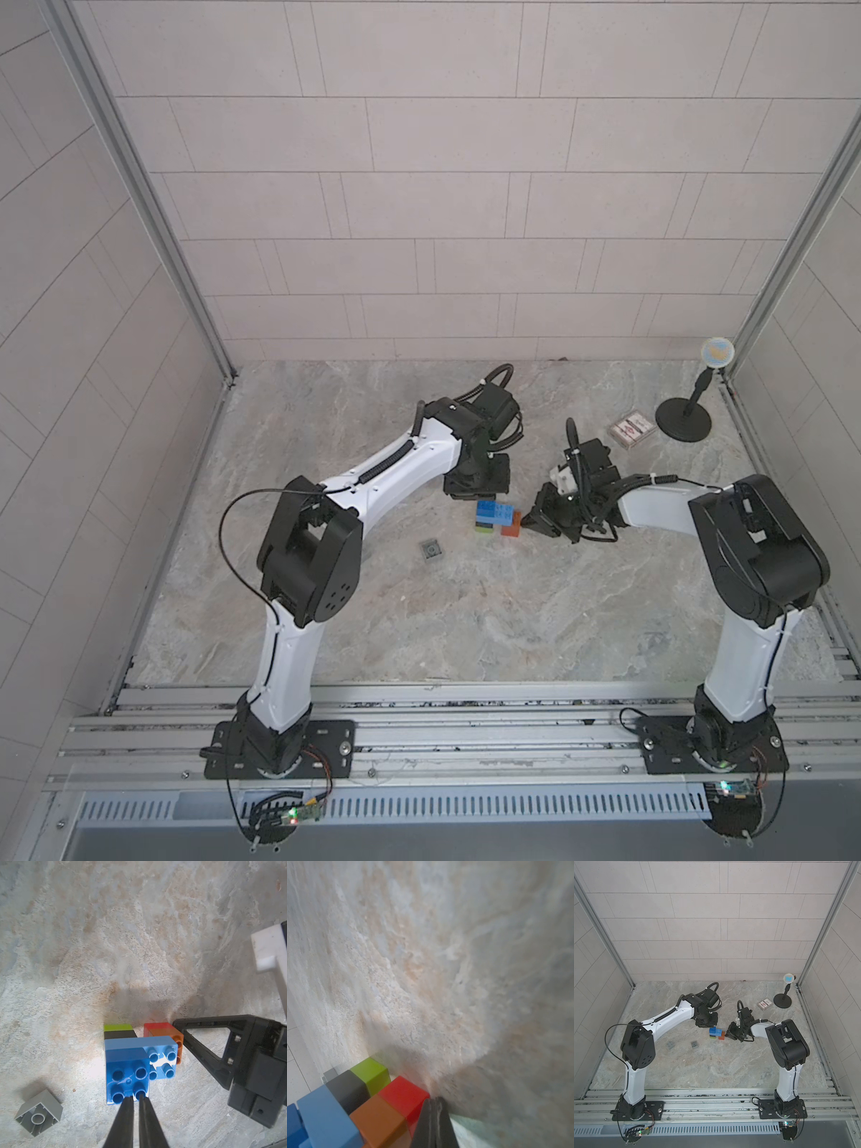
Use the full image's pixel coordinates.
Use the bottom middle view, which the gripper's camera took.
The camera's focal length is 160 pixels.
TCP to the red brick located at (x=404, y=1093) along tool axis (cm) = 0.8
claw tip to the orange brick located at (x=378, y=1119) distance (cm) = 3.1
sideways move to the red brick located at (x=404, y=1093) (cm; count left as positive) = 1.9
